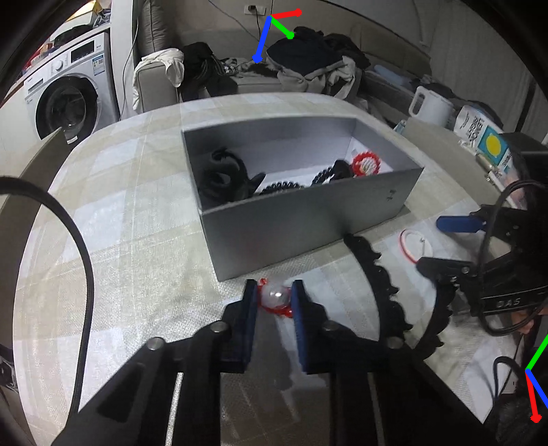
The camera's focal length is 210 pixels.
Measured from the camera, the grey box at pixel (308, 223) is 127 millimetres away.
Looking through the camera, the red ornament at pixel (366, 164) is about 146 millimetres away.
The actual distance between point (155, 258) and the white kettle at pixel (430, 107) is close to 1057 millimetres.
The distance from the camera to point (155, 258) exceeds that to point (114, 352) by 49 millimetres.
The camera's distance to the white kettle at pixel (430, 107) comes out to 595 millimetres.
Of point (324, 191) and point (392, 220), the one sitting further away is point (392, 220).
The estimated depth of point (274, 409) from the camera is 87 millimetres.
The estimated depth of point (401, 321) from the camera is 118 millimetres.
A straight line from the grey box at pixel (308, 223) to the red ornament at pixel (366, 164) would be 72 millimetres long.
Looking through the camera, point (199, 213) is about 85 millimetres away.
